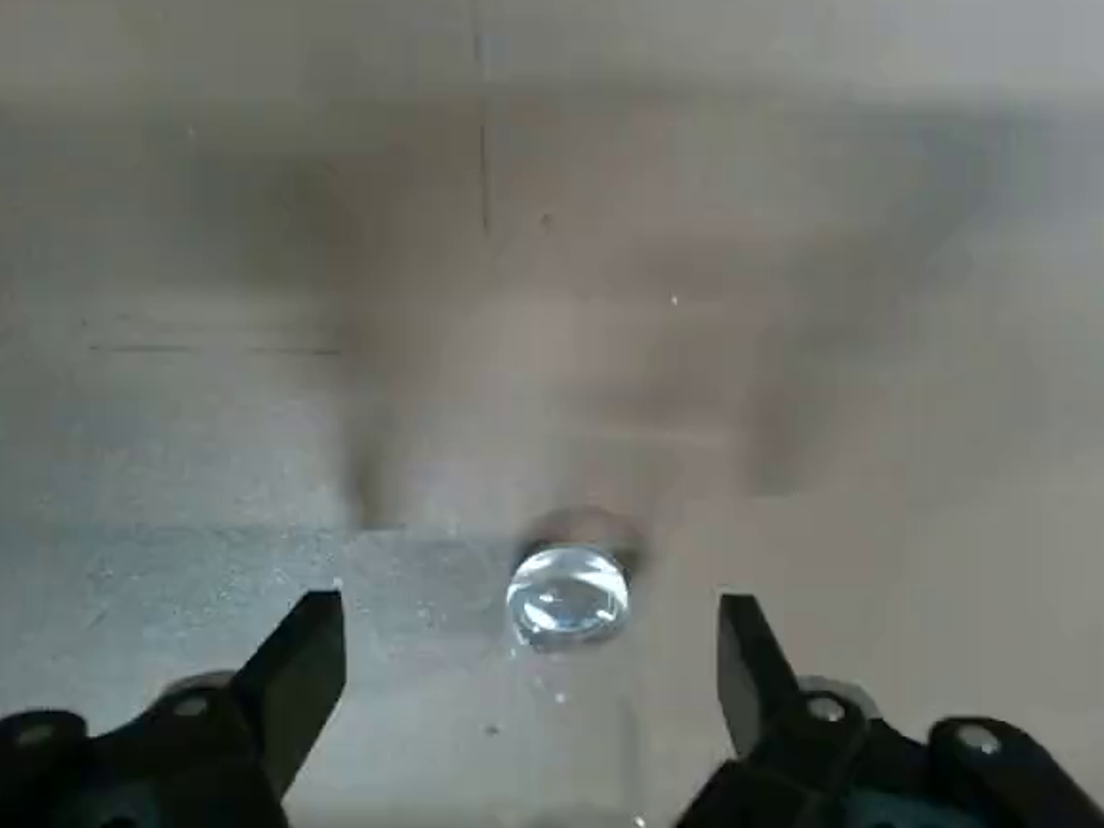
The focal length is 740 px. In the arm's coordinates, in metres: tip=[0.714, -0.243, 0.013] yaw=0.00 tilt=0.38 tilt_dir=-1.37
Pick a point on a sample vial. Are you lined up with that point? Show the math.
Sample vial: at (565, 594)
Spot straight below the gripper: (533, 582)
Error right in the picture ≈ 0.007 m
Error up in the picture ≈ -0.004 m
Picture right, in the arm's axes = (cos(yaw), sin(yaw)) = (cos(0.00), sin(0.00)) = (1.000, 0.000)
Picture up, in the arm's axes = (-sin(yaw), cos(yaw)) = (0.000, 1.000)
Move = error right * picture right + error up * picture up = 0.007 * (1.000, 0.000) + (-0.004) * (0.000, 1.000) = (0.007, -0.004) m
Goal = tip + move = (0.714, -0.243) + (0.007, -0.004) = (0.721, -0.247) m
Length of the move = sqrt(0.007^2 + (-0.004)^2) = 0.008 m
Lined up (within 0.02 m)? 0.008 < 0.02, so yes
